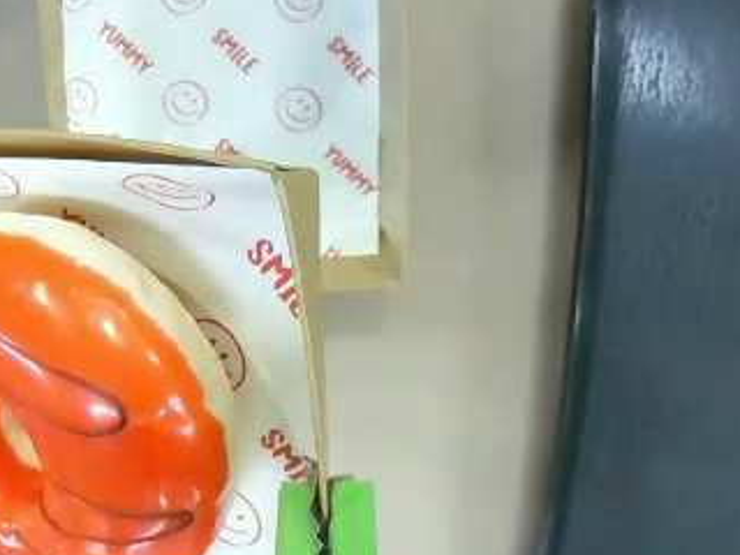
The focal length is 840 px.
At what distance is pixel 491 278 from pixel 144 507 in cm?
23.6

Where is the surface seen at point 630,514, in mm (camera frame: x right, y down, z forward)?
(130, 116, 392)

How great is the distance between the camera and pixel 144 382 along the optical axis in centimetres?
12.6

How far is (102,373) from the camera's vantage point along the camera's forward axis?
0.125 metres

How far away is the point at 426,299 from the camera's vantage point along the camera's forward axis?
35.5 cm

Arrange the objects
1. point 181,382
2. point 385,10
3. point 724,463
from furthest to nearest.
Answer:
point 724,463
point 385,10
point 181,382

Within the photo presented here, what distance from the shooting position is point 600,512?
1.286 feet

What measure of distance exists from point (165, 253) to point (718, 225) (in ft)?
0.885

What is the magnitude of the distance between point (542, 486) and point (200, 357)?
296 millimetres

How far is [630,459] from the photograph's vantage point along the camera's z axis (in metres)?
0.379

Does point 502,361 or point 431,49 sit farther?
point 502,361

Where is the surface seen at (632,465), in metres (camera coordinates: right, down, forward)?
(0.126, 0.089, 0.381)

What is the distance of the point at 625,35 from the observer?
1.009 feet

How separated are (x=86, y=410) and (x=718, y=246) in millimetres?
289

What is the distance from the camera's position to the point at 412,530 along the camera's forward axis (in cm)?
40.3

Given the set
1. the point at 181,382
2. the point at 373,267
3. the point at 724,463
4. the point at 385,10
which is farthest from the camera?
the point at 724,463

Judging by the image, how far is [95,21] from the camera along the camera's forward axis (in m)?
0.313

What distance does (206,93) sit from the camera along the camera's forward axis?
1.061 feet

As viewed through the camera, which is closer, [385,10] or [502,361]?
[385,10]

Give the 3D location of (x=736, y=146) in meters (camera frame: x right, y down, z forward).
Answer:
(0.152, -0.054, 0.322)

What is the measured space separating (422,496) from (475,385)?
0.066 m

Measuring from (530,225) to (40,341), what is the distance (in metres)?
0.249

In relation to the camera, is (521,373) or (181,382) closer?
(181,382)
